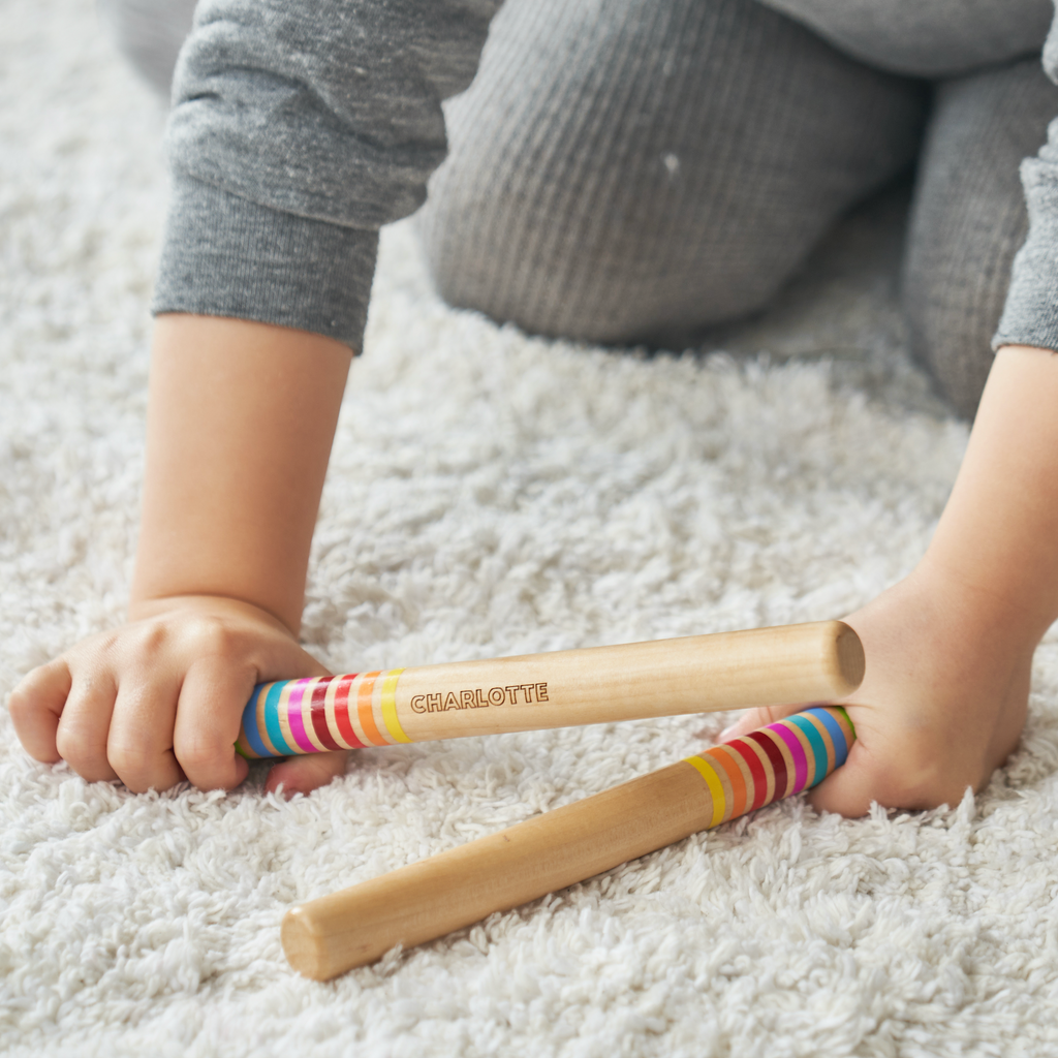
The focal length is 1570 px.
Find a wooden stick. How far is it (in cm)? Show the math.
Position in the image: (554, 689)
Edges: (245, 722), (863, 655)
Span in the image = √((863 - 245)² + (722 - 655)²) = 622 px
Real span ≈ 16.5 cm
Distance = focal length · real span / span in the image = 1570 · 16.5 / 622 = 41.6 cm
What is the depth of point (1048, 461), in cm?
46.1
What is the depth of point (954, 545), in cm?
47.1
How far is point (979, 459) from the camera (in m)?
0.472
